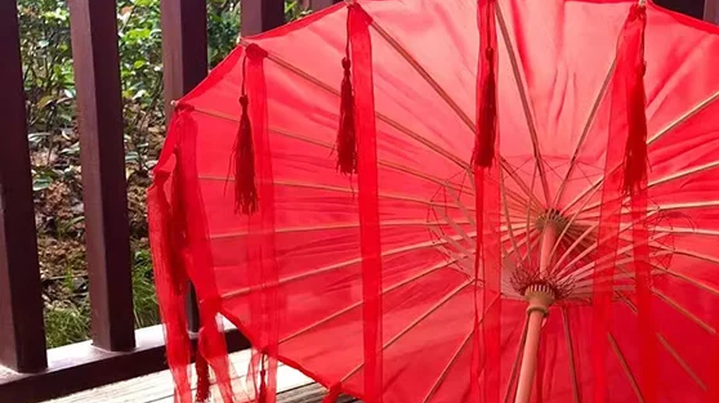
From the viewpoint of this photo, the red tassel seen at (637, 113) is 1.60m away.
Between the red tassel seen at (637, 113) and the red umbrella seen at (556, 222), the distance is 0.29m.
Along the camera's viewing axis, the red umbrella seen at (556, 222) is 1.88m out.
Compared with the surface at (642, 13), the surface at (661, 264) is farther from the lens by 0.32m.
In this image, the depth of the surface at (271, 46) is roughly 1.79m.
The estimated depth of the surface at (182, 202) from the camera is 1.80m.
